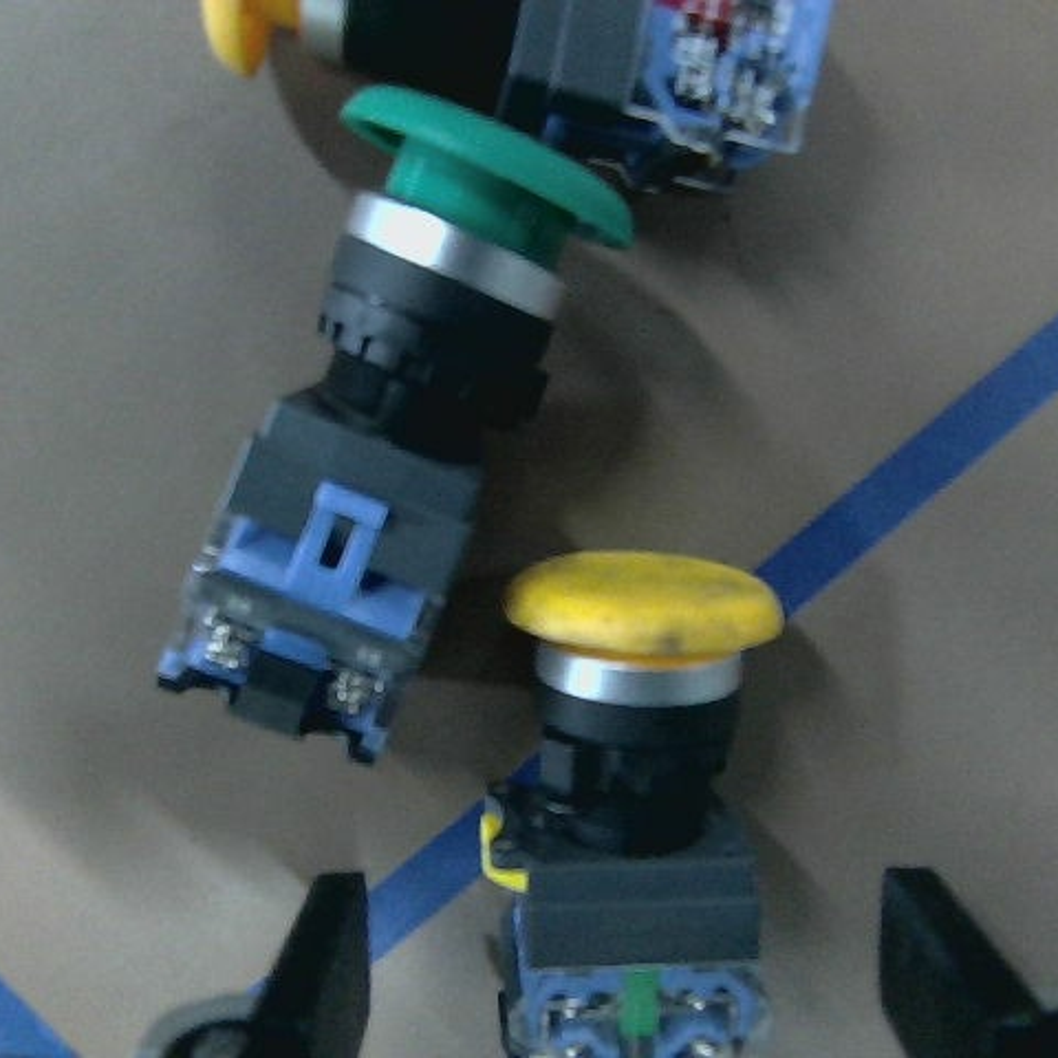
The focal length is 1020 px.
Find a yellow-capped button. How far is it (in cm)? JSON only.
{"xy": [627, 605], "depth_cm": 12.8}
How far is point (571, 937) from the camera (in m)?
0.14
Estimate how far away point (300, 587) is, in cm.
12.2
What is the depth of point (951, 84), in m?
0.16
